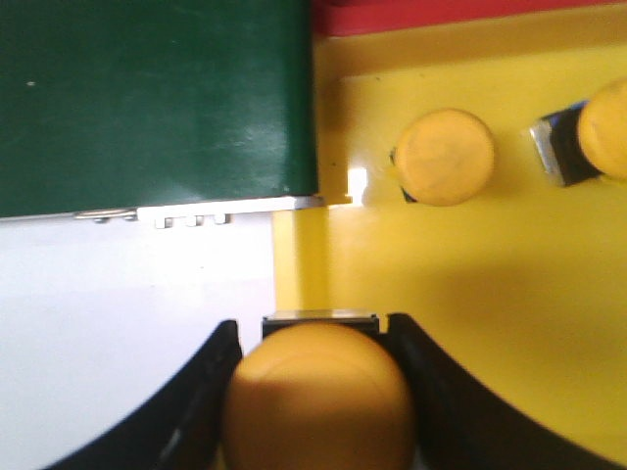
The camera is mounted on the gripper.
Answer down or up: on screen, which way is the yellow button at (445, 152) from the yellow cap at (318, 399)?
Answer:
Up
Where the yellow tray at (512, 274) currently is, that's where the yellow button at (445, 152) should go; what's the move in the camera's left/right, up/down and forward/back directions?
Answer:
Right: 5 cm, down: 5 cm, forward: 7 cm
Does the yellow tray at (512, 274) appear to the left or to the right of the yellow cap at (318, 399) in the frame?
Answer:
Right
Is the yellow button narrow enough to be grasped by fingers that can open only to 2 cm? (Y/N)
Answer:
N
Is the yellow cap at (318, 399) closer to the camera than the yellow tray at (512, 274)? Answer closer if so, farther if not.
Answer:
Closer
